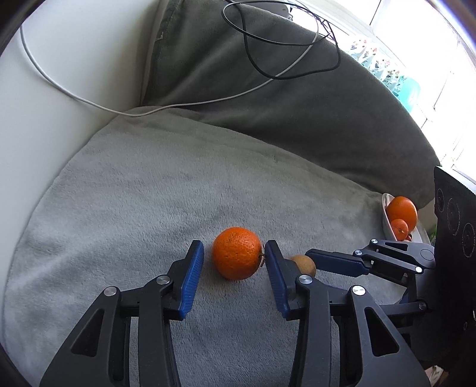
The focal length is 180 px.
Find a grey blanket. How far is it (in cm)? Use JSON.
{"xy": [148, 193], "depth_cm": 14.3}
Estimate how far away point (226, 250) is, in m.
0.11
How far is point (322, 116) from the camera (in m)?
0.25
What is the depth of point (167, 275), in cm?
8.1
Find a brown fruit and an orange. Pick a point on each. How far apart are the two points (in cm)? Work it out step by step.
Brown fruit: pixel (306, 264), depth ~ 12.8 cm
Orange: pixel (236, 253), depth ~ 10.8 cm
Offset across the image ~ 5.8 cm
Depth offset = 12.8 - 10.8 = 2.0 cm
Distance = sqrt(offset across the image**2 + depth offset**2) = sqrt(5.8**2 + 2.0**2) = 6.1 cm
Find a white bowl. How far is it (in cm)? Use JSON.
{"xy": [387, 220], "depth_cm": 20.5}
